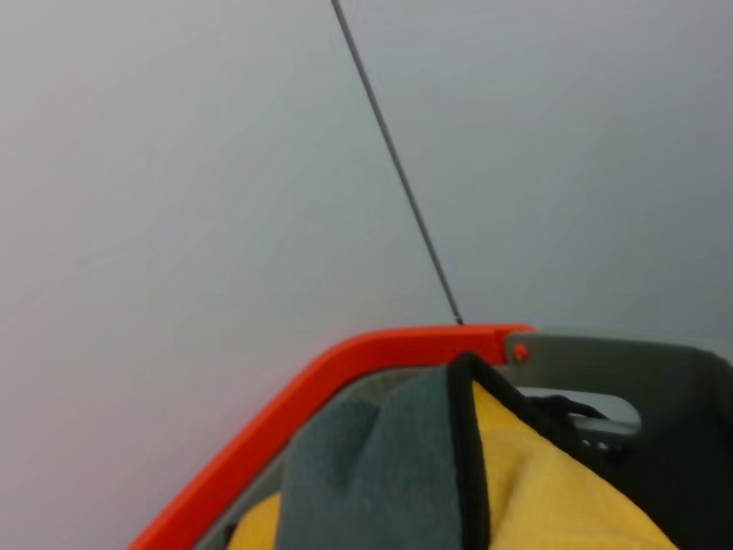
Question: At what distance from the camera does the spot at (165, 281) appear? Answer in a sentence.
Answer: Measured from the camera, the spot at (165, 281) is 35.8 centimetres away.

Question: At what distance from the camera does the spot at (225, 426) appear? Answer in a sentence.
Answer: Measured from the camera, the spot at (225, 426) is 37.6 centimetres away.

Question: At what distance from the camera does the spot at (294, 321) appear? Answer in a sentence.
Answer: Measured from the camera, the spot at (294, 321) is 40.5 centimetres away.

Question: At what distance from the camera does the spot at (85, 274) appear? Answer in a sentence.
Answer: Measured from the camera, the spot at (85, 274) is 33.4 centimetres away.

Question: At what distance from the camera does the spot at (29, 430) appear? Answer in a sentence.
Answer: Measured from the camera, the spot at (29, 430) is 31.6 centimetres away.

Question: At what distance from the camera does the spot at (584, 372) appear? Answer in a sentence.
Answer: Measured from the camera, the spot at (584, 372) is 34.3 centimetres away.

